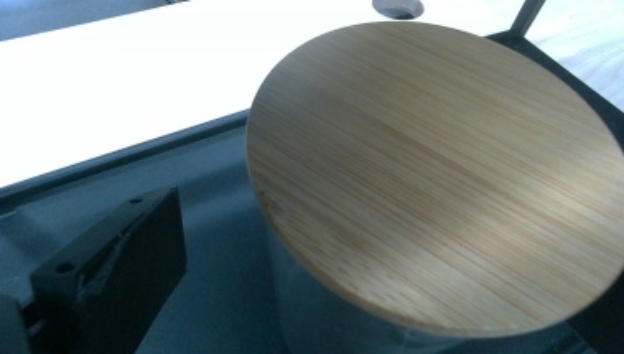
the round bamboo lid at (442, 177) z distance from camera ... 5.9 cm
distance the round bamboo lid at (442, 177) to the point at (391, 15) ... 31.8 cm
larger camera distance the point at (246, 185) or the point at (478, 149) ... The point at (246, 185)
